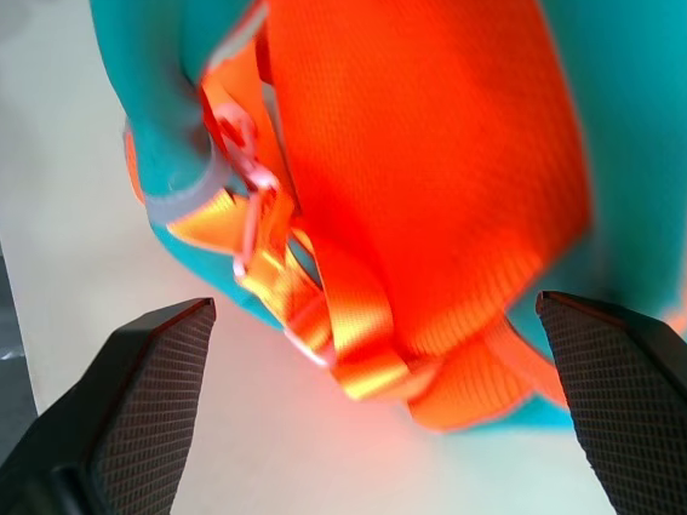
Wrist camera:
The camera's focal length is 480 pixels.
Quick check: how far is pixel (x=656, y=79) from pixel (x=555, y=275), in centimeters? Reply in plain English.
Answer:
My estimate is 4.2 centimeters.
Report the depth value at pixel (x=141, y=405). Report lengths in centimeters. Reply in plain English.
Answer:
That's 6.6 centimeters.
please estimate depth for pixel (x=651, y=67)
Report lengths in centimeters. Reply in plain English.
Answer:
6.5 centimeters.
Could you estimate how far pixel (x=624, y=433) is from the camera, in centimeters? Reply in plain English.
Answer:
It's roughly 7.3 centimeters from the lens.
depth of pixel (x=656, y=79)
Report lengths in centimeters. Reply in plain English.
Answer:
Around 6.5 centimeters.
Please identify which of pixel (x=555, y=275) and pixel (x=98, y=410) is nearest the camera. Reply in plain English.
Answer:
Going with pixel (x=98, y=410).
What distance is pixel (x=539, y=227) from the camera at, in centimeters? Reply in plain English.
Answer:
That's 9.2 centimeters.
